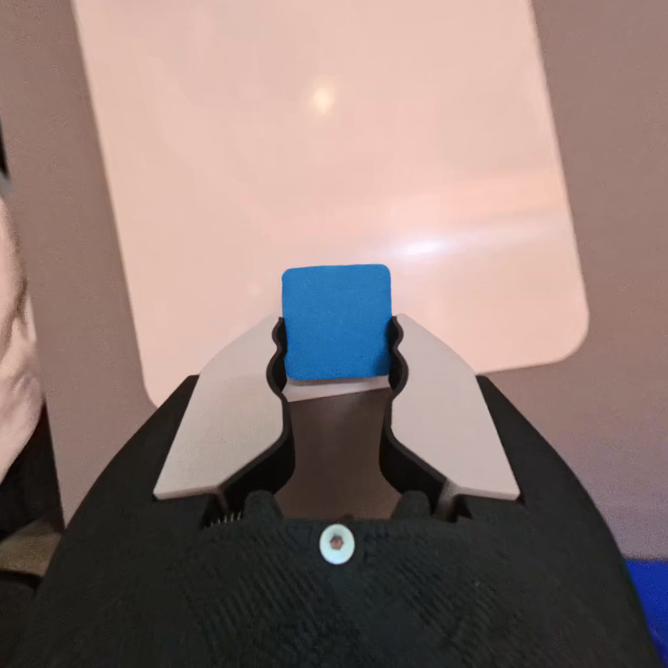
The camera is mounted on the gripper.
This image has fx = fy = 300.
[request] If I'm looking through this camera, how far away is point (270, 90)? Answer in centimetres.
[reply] Around 15.8 cm.
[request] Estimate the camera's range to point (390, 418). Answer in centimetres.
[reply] Around 7.8 cm.
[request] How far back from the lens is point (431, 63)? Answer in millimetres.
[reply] Around 150 mm.
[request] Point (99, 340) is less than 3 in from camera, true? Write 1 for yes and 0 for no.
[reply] 0
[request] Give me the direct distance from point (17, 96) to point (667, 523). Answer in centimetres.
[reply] Around 41.0 cm.
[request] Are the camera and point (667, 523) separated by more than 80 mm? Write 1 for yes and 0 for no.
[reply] 1
